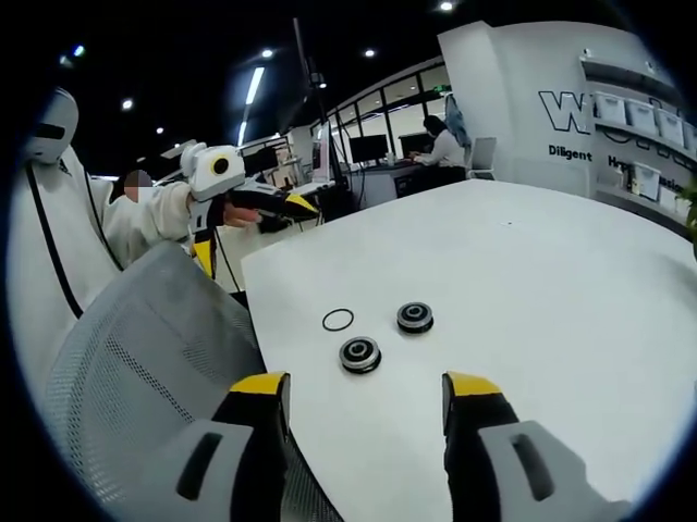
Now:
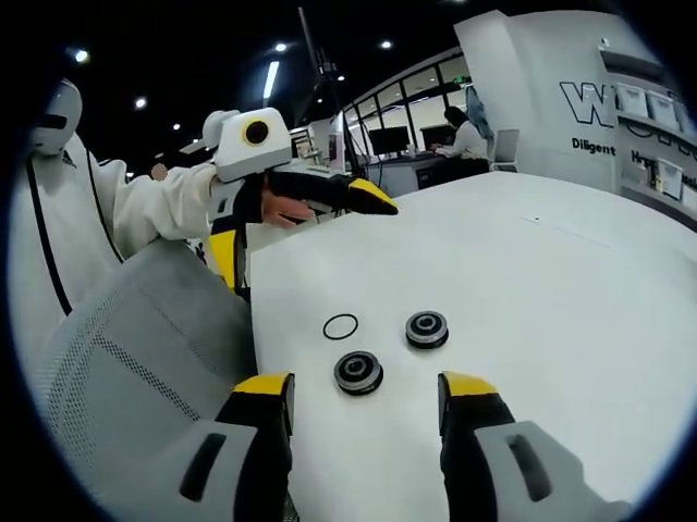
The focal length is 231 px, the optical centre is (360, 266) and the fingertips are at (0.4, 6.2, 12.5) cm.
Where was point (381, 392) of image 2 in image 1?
[380, 371]
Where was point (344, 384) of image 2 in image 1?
[349, 364]
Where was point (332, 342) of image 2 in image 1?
[332, 332]
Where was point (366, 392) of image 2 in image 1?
[367, 371]
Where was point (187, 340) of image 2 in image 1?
[186, 342]
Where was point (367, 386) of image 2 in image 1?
[368, 365]
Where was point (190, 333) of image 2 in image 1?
[188, 335]
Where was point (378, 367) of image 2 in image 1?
[377, 349]
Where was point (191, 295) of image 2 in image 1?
[188, 299]
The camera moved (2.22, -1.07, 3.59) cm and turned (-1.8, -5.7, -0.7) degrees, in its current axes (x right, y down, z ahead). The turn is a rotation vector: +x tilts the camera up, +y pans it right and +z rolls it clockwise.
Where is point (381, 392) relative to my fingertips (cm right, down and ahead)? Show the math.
In image 1: (380, 371)
Lens distortion: too large to triangulate
Depth by eye ≈ 18.0 cm
Right of the camera ≈ 1.9 cm
Down from the camera ≈ 11.0 cm
Offset = (right, down, depth) - fingertips = (1.9, 11.0, 18.0) - (0.4, 6.2, 12.5) = (1.5, 4.8, 5.5) cm
Between the fingers? no
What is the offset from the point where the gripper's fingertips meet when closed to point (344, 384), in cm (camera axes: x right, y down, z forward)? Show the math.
In image 1: (349, 364)
Lens distortion: too large to triangulate
Depth by eye ≈ 17.8 cm
Right of the camera ≈ -1.3 cm
Down from the camera ≈ 10.0 cm
Offset = (right, down, depth) - fingertips = (-1.3, 10.0, 17.8) - (0.4, 6.2, 12.5) = (-1.7, 3.8, 5.3) cm
Between the fingers? no
